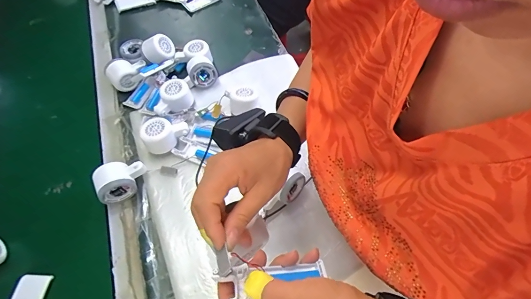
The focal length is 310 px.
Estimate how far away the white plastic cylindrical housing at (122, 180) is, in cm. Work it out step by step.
Opposite edges: (93, 172), (146, 172)
Physical size ≈ 9.5 cm
Size in the image = 146 - 93 = 53 px
Distance = focal length * physical size / size in the image = 310 * 9.5 / 53 = 55.6 cm
